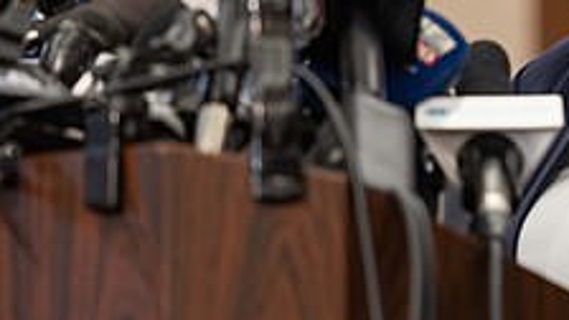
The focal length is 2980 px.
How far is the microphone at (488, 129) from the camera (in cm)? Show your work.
Edges: (508, 58), (437, 206)
Actual size across the view: about 13.5 cm
Apparent size = sqrt((508 - 437)^2 + (206 - 58)^2) = 164 px
Depth = focal length * actual size / apparent size = 2980 * 13.5 / 164 = 245.3 cm
